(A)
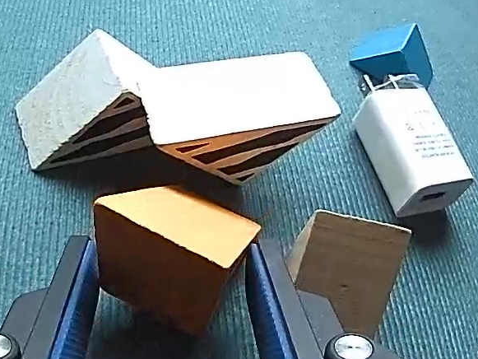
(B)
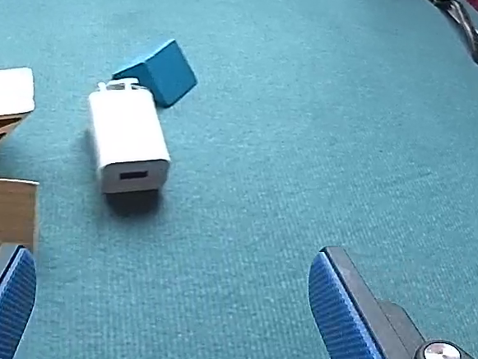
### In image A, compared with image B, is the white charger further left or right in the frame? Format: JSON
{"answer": "right"}

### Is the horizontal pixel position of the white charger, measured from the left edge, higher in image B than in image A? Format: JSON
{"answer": "no"}

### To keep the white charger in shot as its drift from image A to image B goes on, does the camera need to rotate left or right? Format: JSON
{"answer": "left"}

